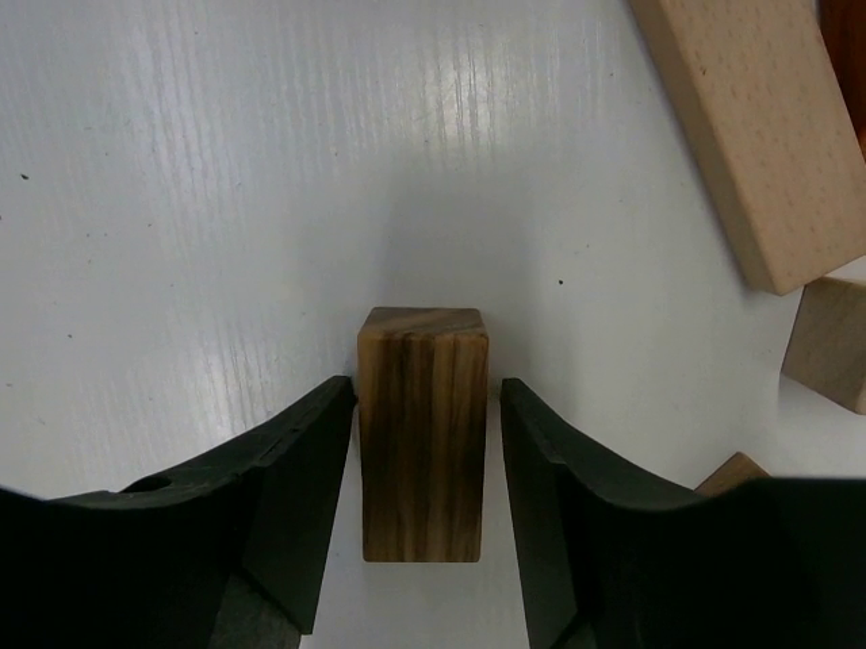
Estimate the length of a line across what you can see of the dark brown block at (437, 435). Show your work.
True span ≈ 2.8 cm
Endpoints: (360, 435), (483, 435)
Apparent span = 483 - 360 = 123 px
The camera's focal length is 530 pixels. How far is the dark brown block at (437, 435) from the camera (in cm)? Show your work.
Depth = focal length · true span / apparent span = 530 · 2.8 / 123 = 12.1 cm
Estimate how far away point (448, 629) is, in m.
0.171
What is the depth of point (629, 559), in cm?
5.1
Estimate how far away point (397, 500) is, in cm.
12.6
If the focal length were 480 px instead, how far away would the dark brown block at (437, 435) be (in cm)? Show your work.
Depth = focal length · true span / apparent span = 480 · 2.8 / 123 = 10.9 cm
